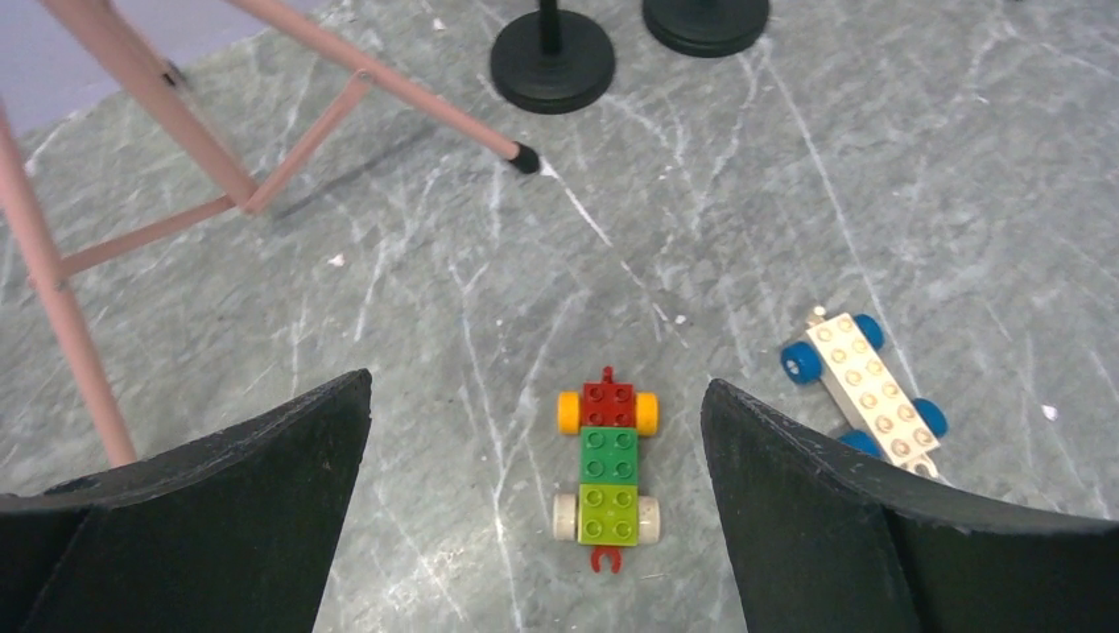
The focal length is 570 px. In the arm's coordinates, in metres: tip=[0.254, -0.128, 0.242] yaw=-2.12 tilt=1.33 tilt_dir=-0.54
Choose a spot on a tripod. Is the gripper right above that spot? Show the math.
Tripod: at (118, 46)
Going straight down, the gripper lands at: (559, 499)
Offset right in the image ≈ -0.219 m
Offset up in the image ≈ 0.194 m
Image right, in the arm's axes = (cos(yaw), sin(yaw)) = (cos(-2.12), sin(-2.12)) = (-0.522, -0.853)
Image up, in the arm's axes = (-sin(yaw), cos(yaw)) = (0.853, -0.522)
Move = offset right × image right + offset up × image up = -0.219 × (-0.522, -0.853) + 0.194 × (0.853, -0.522) = (0.280, 0.086) m
Target = tip + move = (0.254, -0.128) + (0.280, 0.086) = (0.534, -0.042) m
Distance to move = √(0.280² + 0.086²) = 0.293 m
Lined up (within 0.02 m)? 0.293 ≥ 0.02, so no
